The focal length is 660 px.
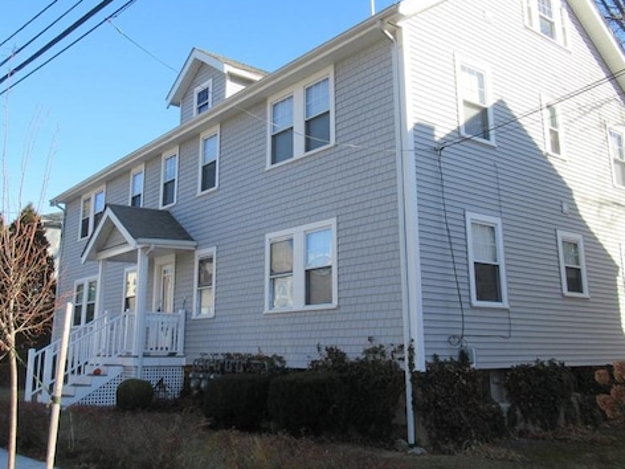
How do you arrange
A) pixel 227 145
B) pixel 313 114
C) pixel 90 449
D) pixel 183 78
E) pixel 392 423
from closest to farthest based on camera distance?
pixel 90 449, pixel 392 423, pixel 313 114, pixel 227 145, pixel 183 78

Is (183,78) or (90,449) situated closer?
(90,449)

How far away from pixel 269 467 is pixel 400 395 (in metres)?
4.12

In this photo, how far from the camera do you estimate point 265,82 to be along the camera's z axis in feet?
44.0

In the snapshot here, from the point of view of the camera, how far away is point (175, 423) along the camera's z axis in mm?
9315

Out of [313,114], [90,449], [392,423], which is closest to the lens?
[90,449]

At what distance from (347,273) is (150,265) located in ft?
24.8

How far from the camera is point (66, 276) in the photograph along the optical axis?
2203 cm

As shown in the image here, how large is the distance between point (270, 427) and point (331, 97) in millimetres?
6060

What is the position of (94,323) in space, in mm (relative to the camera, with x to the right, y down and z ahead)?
(-5280, 2159, 15973)

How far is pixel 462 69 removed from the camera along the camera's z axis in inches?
496

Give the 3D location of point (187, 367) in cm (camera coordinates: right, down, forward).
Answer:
(-283, 299, 1497)

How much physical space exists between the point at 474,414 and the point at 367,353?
6.16 ft

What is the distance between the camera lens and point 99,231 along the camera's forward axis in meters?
16.8

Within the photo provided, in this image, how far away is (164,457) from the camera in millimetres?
7556

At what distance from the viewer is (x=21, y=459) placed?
9.62 meters

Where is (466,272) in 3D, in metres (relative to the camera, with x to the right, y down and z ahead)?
(2.63, 0.64, 11.40)

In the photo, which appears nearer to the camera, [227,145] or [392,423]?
[392,423]

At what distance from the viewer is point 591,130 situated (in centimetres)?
1543

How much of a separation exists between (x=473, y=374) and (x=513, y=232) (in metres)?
3.18

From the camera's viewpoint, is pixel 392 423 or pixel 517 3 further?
pixel 517 3

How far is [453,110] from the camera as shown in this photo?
39.6 ft

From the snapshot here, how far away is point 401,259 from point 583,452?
12.8 ft
